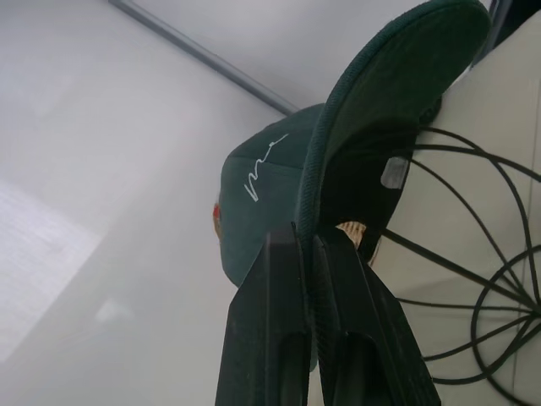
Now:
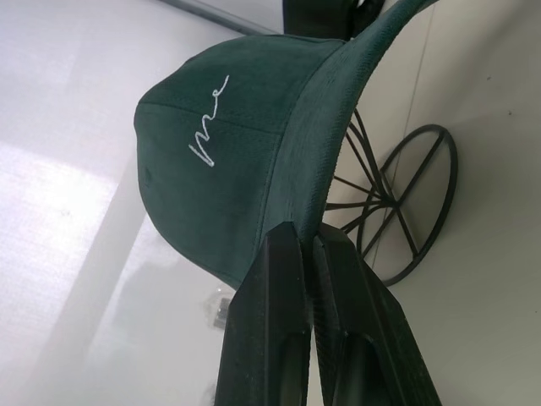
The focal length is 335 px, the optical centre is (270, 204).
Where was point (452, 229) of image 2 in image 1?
out of view
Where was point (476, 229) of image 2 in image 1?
out of view
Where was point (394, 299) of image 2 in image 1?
on the gripper
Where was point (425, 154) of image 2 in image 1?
out of view
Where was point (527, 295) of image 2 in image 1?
out of view
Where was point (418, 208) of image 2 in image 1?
out of view
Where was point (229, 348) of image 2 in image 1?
on the gripper
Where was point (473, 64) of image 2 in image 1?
out of view
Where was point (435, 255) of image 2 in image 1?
out of view
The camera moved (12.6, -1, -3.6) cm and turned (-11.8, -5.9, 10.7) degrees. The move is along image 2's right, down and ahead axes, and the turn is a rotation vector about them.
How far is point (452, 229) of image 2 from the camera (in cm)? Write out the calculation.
Same point in image 1: out of view, so can't triangulate
Depth by eye: about 19.1 cm
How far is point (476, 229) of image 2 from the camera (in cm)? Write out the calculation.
Same point in image 1: out of view, so can't triangulate
Depth by eye: about 17.1 cm
